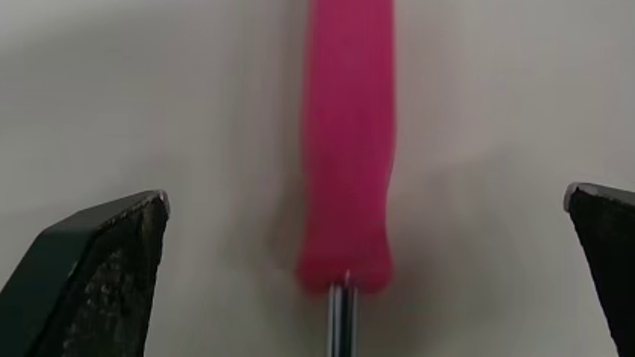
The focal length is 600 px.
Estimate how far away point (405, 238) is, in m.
0.121
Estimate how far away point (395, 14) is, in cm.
15.0
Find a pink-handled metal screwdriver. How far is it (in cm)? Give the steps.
Pixel: (348, 103)
Edges: (307, 220), (384, 221)
Span in pixels = sqrt((384 - 307)^2 + (221 - 220)^2) = 77 px
Actual span ≈ 1.5 cm
Distance from the camera = focal length * actual span / span in pixels = 600 * 1.5 / 77 = 11.7 cm
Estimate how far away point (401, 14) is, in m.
0.152
